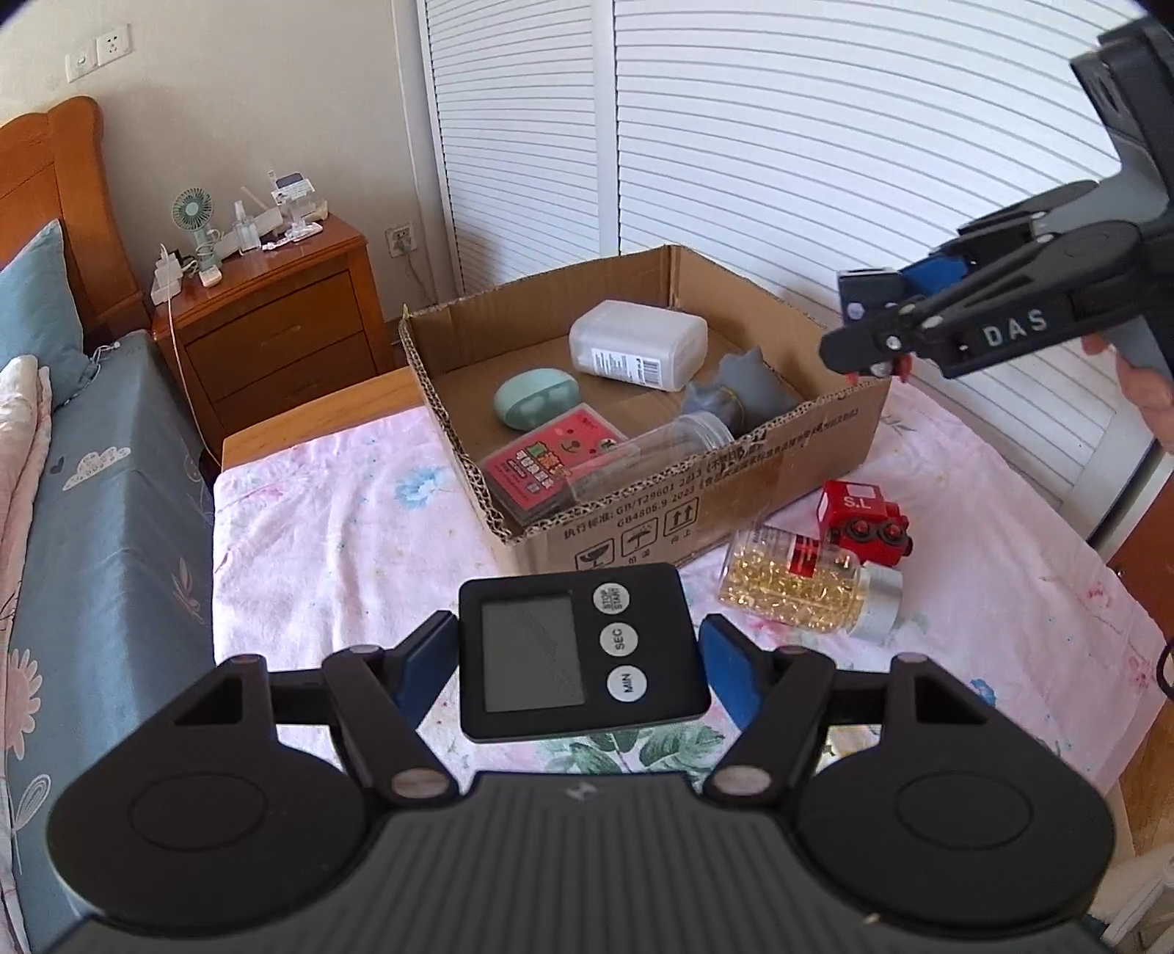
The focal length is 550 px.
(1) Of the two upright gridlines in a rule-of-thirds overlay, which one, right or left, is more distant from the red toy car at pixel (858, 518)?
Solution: Left
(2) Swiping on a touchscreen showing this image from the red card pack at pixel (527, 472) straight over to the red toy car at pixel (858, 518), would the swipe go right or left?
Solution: Right
